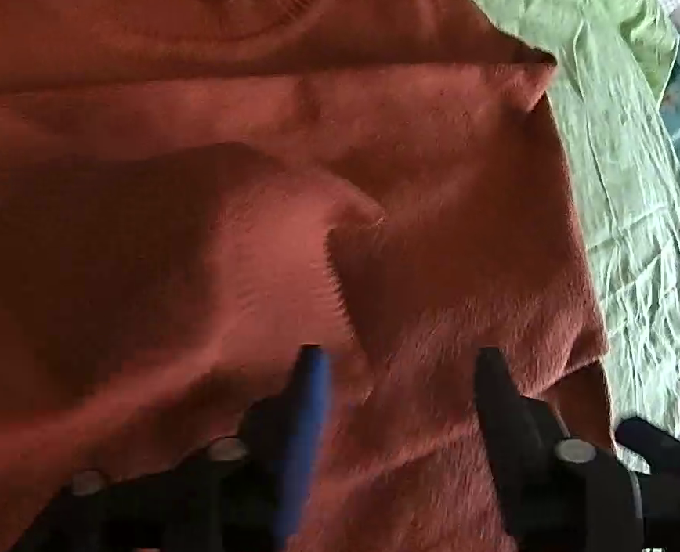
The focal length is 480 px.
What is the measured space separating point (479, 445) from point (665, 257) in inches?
13.66

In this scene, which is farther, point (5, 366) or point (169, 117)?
point (169, 117)

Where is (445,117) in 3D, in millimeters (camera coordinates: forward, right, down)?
(230, 52, -80)

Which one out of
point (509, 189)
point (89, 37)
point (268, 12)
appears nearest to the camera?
point (89, 37)

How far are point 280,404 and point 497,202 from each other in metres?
0.18

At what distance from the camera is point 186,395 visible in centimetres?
14.1

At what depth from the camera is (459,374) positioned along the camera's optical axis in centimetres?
21.0

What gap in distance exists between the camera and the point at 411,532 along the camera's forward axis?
0.19 meters

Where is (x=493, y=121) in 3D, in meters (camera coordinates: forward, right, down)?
(0.252, 0.085, -0.087)

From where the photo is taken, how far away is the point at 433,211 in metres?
0.22

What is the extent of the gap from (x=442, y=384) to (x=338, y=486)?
0.07 meters

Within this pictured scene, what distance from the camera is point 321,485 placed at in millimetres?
171

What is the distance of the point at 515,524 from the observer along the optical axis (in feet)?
0.23

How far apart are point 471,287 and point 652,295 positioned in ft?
0.89

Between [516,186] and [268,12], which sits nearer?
[268,12]

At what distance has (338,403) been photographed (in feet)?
0.59

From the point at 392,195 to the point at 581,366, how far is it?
0.15 meters

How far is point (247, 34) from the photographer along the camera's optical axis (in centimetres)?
18.1

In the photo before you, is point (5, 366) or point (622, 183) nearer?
point (5, 366)

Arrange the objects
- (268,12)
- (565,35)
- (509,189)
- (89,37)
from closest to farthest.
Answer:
(89,37)
(268,12)
(509,189)
(565,35)

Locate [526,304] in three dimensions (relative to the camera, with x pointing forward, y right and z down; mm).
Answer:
(230, 93, 15)

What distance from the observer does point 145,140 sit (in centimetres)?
15.1

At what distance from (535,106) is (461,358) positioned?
6.63 inches
